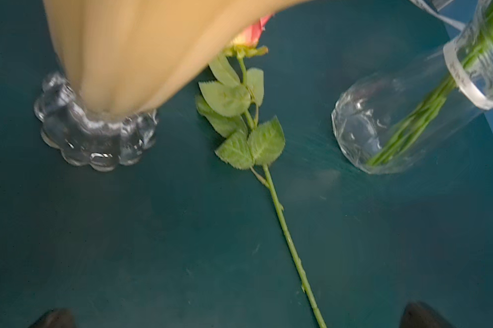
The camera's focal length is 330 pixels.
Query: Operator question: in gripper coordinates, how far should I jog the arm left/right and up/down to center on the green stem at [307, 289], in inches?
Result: right 2.3 inches, down 6.7 inches
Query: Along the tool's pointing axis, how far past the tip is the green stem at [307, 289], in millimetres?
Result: 133 millimetres
